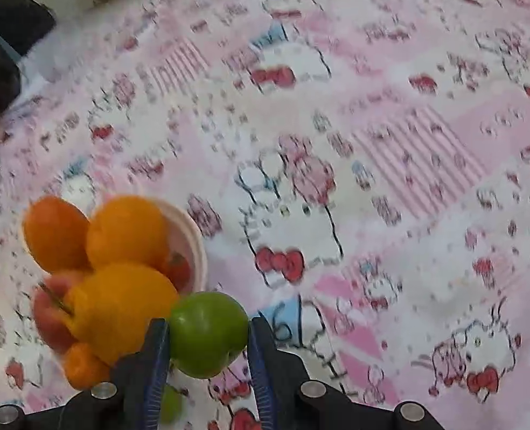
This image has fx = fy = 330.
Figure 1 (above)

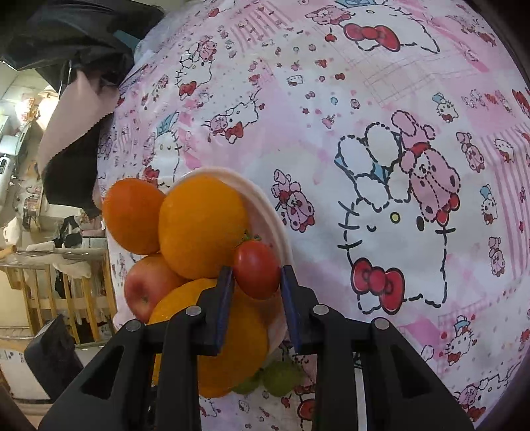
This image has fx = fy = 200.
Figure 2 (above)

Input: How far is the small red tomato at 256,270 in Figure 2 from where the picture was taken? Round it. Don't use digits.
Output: four inches
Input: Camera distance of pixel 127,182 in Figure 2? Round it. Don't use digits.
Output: six inches
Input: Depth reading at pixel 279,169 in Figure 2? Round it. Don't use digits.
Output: six inches
